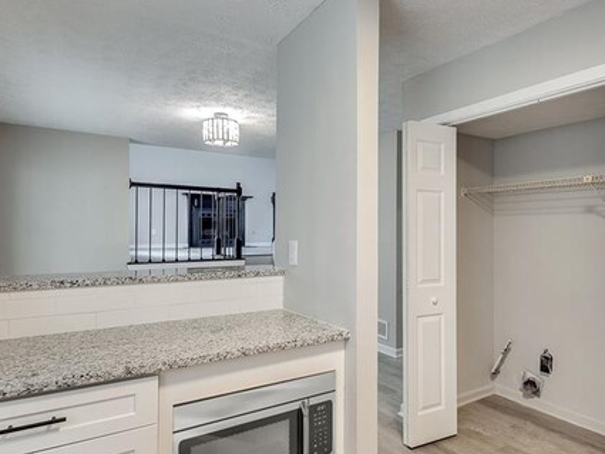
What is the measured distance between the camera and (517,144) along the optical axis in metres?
3.35

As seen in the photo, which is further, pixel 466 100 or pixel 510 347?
pixel 510 347

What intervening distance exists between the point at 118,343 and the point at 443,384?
2048 millimetres

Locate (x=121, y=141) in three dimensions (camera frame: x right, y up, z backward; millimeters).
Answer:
(-2232, 1063, -5439)

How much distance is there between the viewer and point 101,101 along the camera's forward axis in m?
3.91

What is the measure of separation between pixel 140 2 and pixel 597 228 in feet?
10.4

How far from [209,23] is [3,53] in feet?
4.88

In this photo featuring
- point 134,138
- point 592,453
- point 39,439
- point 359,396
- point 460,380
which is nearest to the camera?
point 39,439

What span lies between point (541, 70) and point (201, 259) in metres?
4.35

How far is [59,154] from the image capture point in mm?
5120

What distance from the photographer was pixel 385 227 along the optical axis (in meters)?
4.76

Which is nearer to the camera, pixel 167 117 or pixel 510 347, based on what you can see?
pixel 510 347

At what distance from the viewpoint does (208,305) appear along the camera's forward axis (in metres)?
2.25

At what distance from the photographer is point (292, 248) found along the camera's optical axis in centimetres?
237

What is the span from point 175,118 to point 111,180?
147 cm

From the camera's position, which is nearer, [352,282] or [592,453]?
[352,282]

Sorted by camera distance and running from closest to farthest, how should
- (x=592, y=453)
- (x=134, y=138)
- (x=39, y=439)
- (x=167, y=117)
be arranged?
1. (x=39, y=439)
2. (x=592, y=453)
3. (x=167, y=117)
4. (x=134, y=138)

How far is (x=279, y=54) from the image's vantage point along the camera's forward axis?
8.49ft

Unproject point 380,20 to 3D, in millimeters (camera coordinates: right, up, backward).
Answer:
(439, 1145, -2319)

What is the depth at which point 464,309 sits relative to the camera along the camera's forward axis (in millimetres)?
3352

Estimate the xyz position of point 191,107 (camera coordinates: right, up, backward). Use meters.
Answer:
(-1.03, 1.13, -4.07)

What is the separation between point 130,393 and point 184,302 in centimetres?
72

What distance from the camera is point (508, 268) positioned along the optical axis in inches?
135
